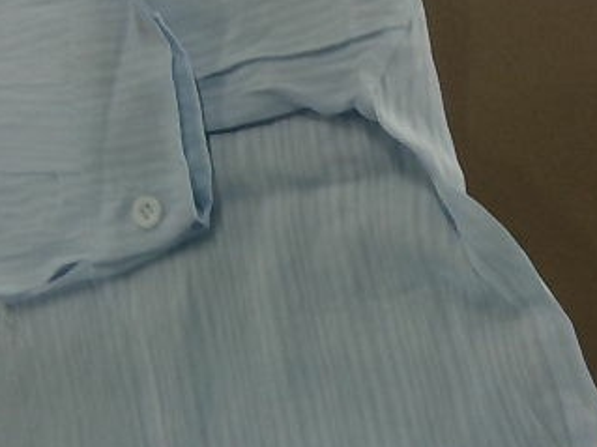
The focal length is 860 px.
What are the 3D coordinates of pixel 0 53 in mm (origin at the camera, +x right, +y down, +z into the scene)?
(-127, -73, 367)

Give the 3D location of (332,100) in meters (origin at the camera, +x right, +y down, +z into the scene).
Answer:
(0.012, -0.045, 0.314)

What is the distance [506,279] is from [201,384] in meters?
0.12

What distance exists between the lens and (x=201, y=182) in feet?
1.09

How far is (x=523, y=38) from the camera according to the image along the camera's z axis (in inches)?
11.96

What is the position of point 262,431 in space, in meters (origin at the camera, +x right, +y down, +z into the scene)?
(-0.013, 0.076, 0.329)

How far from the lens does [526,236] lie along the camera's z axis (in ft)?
0.99

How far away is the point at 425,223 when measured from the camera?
30.9cm

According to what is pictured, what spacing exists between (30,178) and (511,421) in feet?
0.69

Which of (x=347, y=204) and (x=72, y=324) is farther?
(x=72, y=324)

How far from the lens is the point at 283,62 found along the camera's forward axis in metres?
0.32

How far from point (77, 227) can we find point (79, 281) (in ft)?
0.07

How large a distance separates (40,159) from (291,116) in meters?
0.11

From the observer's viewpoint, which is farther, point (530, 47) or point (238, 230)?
point (238, 230)

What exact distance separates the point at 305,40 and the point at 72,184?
11.3 centimetres

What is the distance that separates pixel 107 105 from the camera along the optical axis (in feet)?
1.14

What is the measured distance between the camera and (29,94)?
35.9 cm

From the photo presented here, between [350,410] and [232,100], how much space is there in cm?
12.3

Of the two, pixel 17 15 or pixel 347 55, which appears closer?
pixel 347 55

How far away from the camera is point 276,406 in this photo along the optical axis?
0.33 m

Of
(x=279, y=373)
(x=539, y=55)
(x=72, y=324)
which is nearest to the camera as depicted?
(x=539, y=55)

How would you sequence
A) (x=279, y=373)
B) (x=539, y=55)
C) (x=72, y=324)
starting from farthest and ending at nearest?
(x=72, y=324) > (x=279, y=373) > (x=539, y=55)

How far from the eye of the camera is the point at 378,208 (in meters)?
0.32
